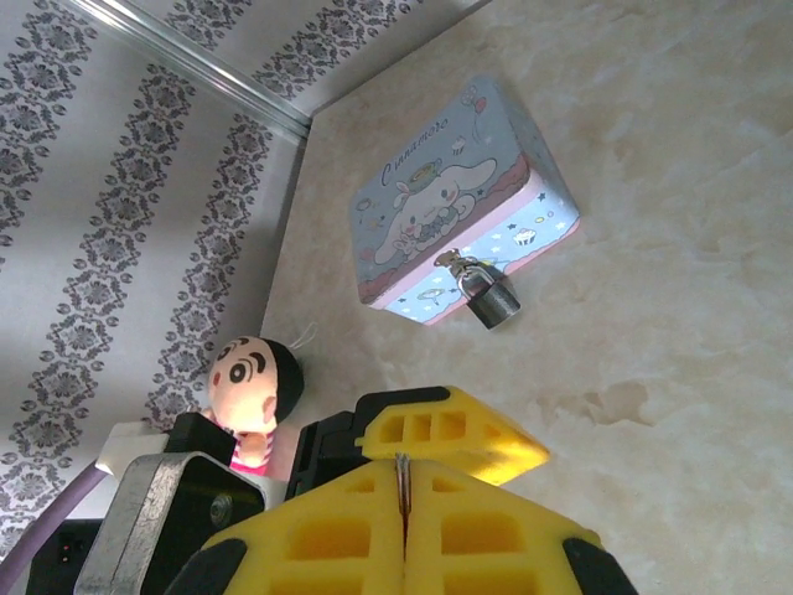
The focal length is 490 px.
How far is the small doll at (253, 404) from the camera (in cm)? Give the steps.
Real size ~ 9.2 cm
Opposite edges: (208, 383), (283, 418)
Apparent size = sqrt((283 - 208)**2 + (418 - 383)**2) = 83 px
Distance from the camera = focal length * real size / apparent size = 490 * 9.2 / 83 = 54.3 cm
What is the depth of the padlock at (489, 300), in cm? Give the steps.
Real size ~ 5.0 cm
Opposite edges: (462, 270), (506, 318)
Apparent size = sqrt((506 - 462)**2 + (318 - 270)**2) = 65 px
Distance from the camera = focal length * real size / apparent size = 490 * 5.0 / 65 = 37.7 cm
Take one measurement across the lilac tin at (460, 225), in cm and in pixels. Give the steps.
Real size ~ 14.2 cm
Opposite edges: (395, 157), (507, 273)
Apparent size = sqrt((507 - 395)**2 + (273 - 157)**2) = 161 px
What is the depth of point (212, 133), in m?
0.74
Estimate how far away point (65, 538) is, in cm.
18.6
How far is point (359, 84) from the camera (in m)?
0.71
